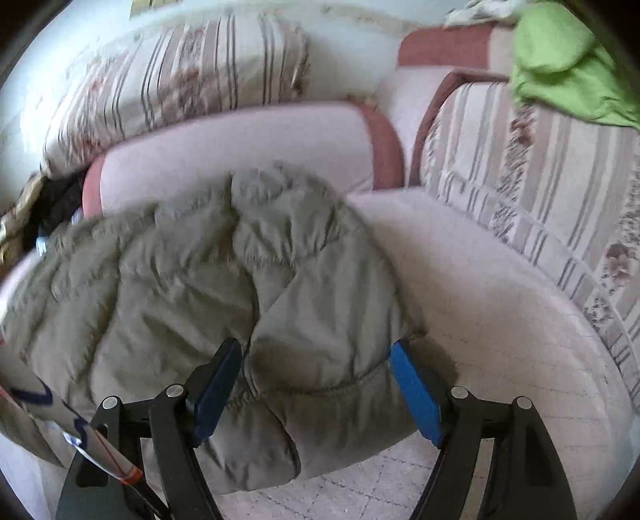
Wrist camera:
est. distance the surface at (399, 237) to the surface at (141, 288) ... 35 cm.
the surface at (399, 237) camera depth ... 37 cm.
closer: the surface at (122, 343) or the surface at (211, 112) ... The surface at (122, 343).
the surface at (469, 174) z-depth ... 41 cm.
